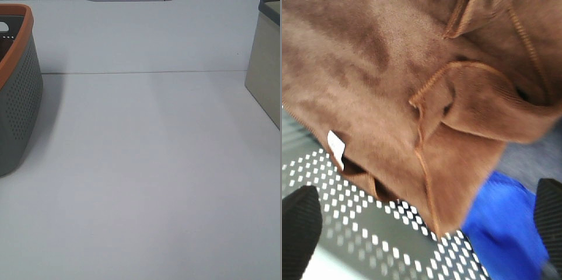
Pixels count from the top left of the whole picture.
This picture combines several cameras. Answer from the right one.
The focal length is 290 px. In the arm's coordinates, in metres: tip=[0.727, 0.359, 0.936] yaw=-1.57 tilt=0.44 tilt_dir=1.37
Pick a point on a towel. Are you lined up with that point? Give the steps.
Towel: at (414, 99)
Where the gripper would land: (485, 131)
Error right in the picture ≈ -0.039 m
Error up in the picture ≈ 0.029 m
Picture right, in the arm's axes = (cos(yaw), sin(yaw)) = (cos(-1.57), sin(-1.57)) = (0.001, -1.000)
Picture up, in the arm's axes = (-sin(yaw), cos(yaw)) = (1.000, 0.001)
Move = error right × picture right + error up × picture up = -0.039 × (0.001, -1.000) + 0.029 × (1.000, 0.001) = (0.029, 0.039) m
Target = tip + move = (0.727, 0.359) + (0.029, 0.039) = (0.756, 0.398) m
Length of the move = √(0.029² + 0.039²) = 0.049 m
Lined up (within 0.02 m)? 0.049 ≥ 0.02, so no
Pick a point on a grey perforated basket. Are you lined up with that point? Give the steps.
Grey perforated basket: at (356, 197)
Where the gripper would land: (485, 131)
Error right in the picture ≈ -0.114 m
Error up in the picture ≈ -0.078 m
Picture right, in the arm's axes = (cos(yaw), sin(yaw)) = (cos(-1.57), sin(-1.57)) = (0.001, -1.000)
Picture up, in the arm's axes = (-sin(yaw), cos(yaw)) = (1.000, 0.001)
Move = error right × picture right + error up × picture up = -0.114 × (0.001, -1.000) + (-0.078) × (1.000, 0.001) = (-0.078, 0.114) m
Target = tip + move = (0.727, 0.359) + (-0.078, 0.114) = (0.649, 0.473) m
Length of the move = √((-0.078)² + 0.114²) = 0.138 m
Lined up (within 0.02 m)? 0.138 ≥ 0.02, so no
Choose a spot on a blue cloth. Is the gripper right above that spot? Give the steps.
Blue cloth: at (502, 221)
Where the gripper would land: (485, 131)
Error right in the picture ≈ 0.018 m
Error up in the picture ≈ -0.083 m
Picture right, in the arm's axes = (cos(yaw), sin(yaw)) = (cos(-1.57), sin(-1.57)) = (0.001, -1.000)
Picture up, in the arm's axes = (-sin(yaw), cos(yaw)) = (1.000, 0.001)
Move = error right × picture right + error up × picture up = 0.018 × (0.001, -1.000) + (-0.083) × (1.000, 0.001) = (-0.083, -0.018) m
Target = tip + move = (0.727, 0.359) + (-0.083, -0.018) = (0.644, 0.341) m
Length of the move = √((-0.083)² + (-0.018)²) = 0.085 m
Lined up (within 0.02 m)? 0.085 ≥ 0.02, so no
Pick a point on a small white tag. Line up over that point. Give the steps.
Small white tag: at (335, 147)
Where the gripper would land: (485, 131)
Error right in the picture ≈ -0.154 m
Error up in the picture ≈ -0.040 m
Picture right, in the arm's axes = (cos(yaw), sin(yaw)) = (cos(-1.57), sin(-1.57)) = (0.001, -1.000)
Picture up, in the arm's axes = (-sin(yaw), cos(yaw)) = (1.000, 0.001)
Move = error right × picture right + error up × picture up = -0.154 × (0.001, -1.000) + (-0.040) × (1.000, 0.001) = (-0.040, 0.154) m
Target = tip + move = (0.727, 0.359) + (-0.040, 0.154) = (0.687, 0.513) m
Length of the move = √((-0.040)² + 0.154²) = 0.159 m
Already lined up (within 0.02 m)? 0.159 ≥ 0.02, so no
